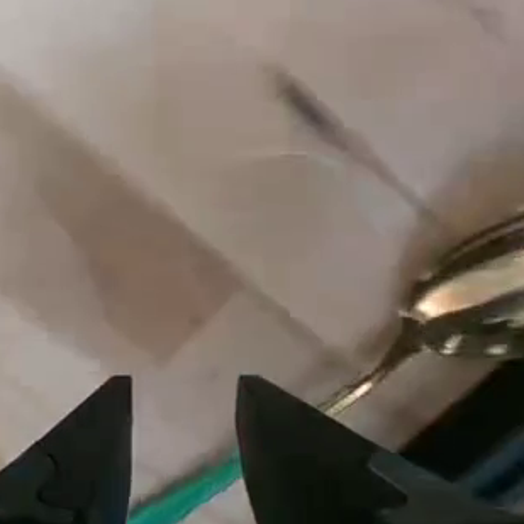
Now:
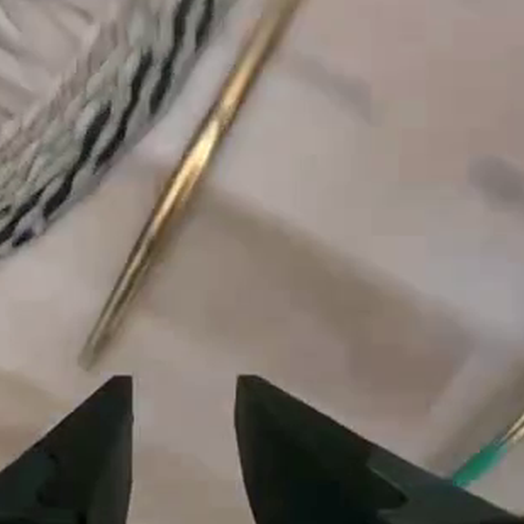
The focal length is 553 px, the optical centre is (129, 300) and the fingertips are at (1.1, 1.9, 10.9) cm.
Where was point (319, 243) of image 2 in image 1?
[73, 133]
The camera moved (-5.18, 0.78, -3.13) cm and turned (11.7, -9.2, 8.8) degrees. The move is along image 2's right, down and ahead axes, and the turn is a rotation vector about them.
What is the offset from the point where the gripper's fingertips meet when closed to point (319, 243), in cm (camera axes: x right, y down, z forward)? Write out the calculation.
Same point in image 1: (73, 133)
Lens distortion: small
With the camera's turn undone = (73, 133) rotated by (-11.7, 9.2, -8.8) degrees = (147, 254)
Parallax in x = 147 - 319 = -172 px
Pixels from centre = 147 - 129 = 18 px
Depth = (focal length · move right - pixels from centre · move ahead) / parallax = (553 · (-5.18) - 18 · (-3.13)) / (-172) = (-2864.54 - (-56.34)) / (-172) = -2808.2 / (-172) = 16.3 cm
Right of the camera = (x - centre x) · depth / focal length = (319 - 129) · 16.3 / 553 = 5.6 cm
Down from the camera = (y - centre y) · depth / focal length = (243 - 300) · 16.3 / 553 = -1.7 cm
From the fingertips = (right, down, depth) - fingertips = (5.6, -1.7, 16.3) - (1.1, 1.9, 10.9) = (4.5, -3.6, 5.4) cm
Between the fingers? no
